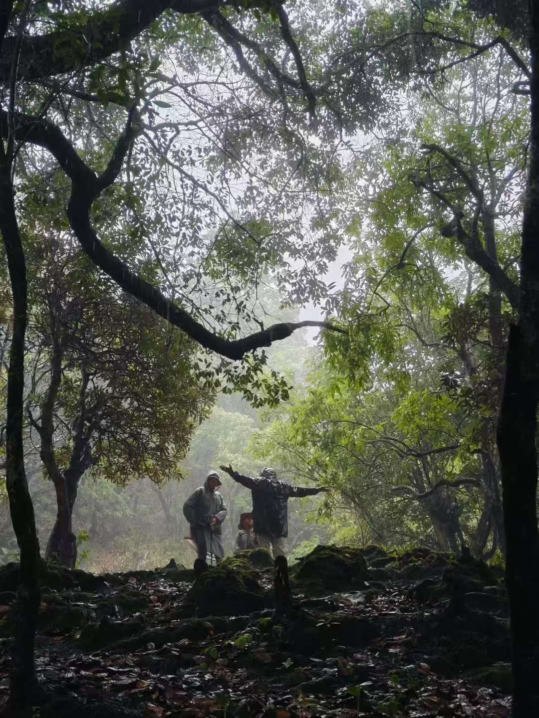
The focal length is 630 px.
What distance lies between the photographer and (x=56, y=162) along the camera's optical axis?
9719mm

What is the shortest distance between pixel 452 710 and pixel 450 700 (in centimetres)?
22

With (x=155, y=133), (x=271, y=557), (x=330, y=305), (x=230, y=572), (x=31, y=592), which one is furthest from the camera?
(x=330, y=305)

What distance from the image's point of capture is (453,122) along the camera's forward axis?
14.9 meters

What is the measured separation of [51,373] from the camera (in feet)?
34.7

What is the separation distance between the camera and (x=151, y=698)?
3.93m

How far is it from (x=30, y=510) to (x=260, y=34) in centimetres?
950

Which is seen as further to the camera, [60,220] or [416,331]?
[416,331]

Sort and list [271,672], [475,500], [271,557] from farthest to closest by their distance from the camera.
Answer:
[475,500]
[271,557]
[271,672]

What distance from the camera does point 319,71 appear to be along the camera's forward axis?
11078mm

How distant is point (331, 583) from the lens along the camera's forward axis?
6520mm

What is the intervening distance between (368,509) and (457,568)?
10.8m

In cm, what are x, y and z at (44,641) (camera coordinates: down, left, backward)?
(227, 181, -504)

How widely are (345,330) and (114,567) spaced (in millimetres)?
28256

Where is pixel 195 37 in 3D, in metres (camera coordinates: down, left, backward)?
(-5.72, 1.32, -11.16)

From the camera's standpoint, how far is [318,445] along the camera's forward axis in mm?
15531

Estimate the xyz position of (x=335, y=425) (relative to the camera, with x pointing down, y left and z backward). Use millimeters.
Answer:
(1531, -1520, -14555)

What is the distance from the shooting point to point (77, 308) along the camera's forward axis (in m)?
10.4

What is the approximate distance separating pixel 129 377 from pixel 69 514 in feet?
8.10

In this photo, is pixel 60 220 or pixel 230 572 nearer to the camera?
pixel 230 572

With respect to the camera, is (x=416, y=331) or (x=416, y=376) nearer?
(x=416, y=331)

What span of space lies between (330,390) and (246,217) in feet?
14.7

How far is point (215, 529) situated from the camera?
1312 centimetres
